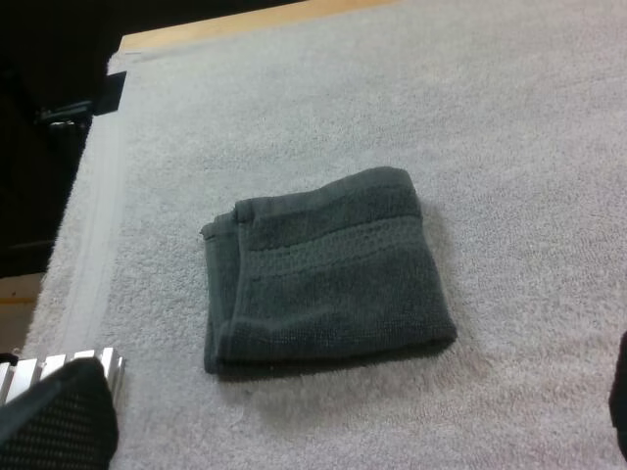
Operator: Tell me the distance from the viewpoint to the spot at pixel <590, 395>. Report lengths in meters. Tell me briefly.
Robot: It's about 0.303 meters away.
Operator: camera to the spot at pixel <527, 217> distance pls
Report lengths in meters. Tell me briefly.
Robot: Roughly 0.389 meters.
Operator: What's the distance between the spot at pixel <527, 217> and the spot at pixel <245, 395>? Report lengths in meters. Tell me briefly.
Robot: Close to 0.210 meters.
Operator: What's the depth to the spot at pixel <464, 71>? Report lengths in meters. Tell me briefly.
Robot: 0.509 meters from the camera.
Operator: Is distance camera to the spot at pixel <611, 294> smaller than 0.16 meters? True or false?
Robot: false
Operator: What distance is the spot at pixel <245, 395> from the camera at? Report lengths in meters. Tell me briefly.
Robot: About 0.332 meters.
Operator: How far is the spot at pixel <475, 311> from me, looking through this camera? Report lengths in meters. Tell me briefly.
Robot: It's 0.346 meters away.
